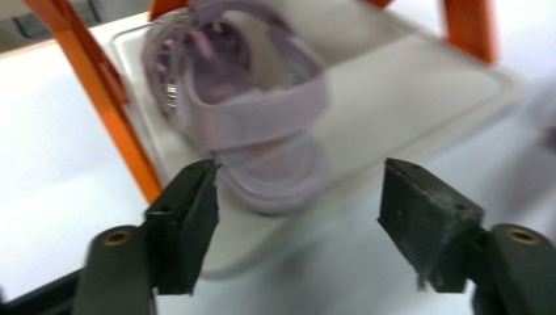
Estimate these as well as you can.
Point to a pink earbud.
This photo doesn't show any pink earbud.
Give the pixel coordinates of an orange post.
(108, 104)
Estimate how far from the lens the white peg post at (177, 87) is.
I don't see a white peg post.
